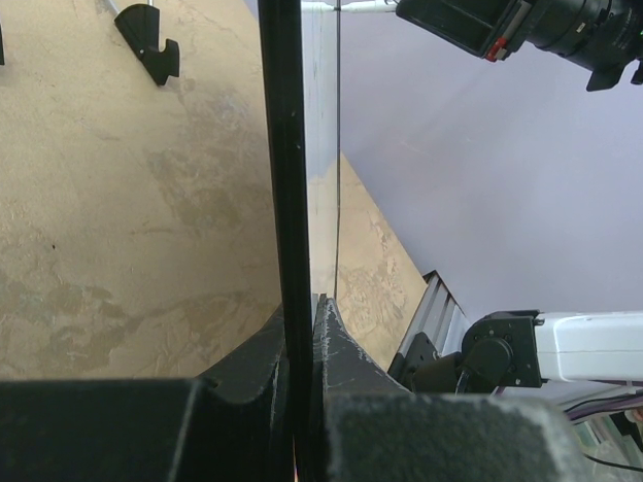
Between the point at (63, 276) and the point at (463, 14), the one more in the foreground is the point at (63, 276).
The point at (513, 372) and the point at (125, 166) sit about 36.8 cm from each other.
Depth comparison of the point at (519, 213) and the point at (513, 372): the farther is the point at (519, 213).
